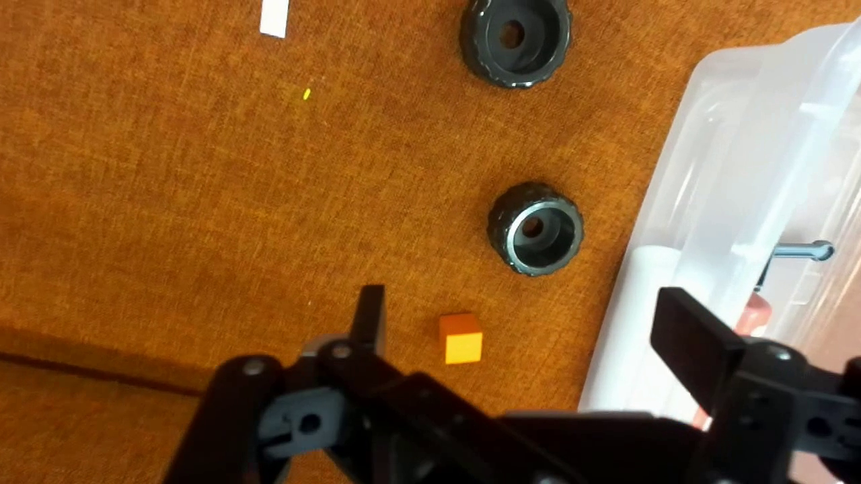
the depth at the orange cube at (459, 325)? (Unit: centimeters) about 35.9 cm
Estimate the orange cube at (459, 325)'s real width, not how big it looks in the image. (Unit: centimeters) about 2.9 cm
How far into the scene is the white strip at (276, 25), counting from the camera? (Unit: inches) about 10.9 in
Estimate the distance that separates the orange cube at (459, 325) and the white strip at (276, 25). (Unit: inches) about 8.9 in
